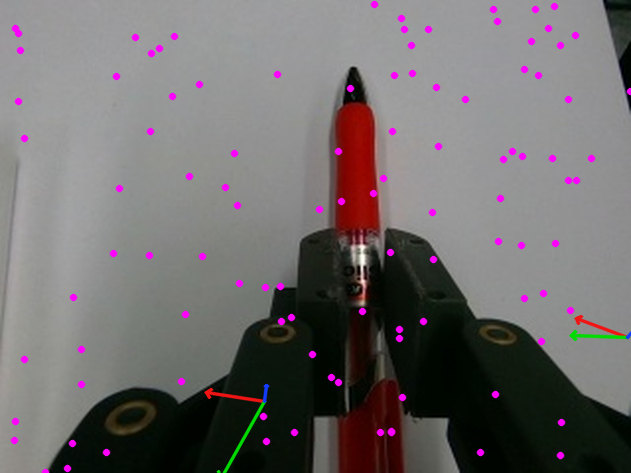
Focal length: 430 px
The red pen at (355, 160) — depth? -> About 9.8 centimeters.
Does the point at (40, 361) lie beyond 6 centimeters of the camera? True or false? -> True.
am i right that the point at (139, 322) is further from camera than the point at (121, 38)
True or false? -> False.
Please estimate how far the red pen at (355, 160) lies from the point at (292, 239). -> About 3.1 centimeters.
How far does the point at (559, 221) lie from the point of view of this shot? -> About 11.9 centimeters.
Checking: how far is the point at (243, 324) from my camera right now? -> About 11.0 centimeters.
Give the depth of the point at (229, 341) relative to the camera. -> About 10.9 centimeters.
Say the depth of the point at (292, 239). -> About 11.8 centimeters.
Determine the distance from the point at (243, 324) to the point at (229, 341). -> About 0.6 centimeters.
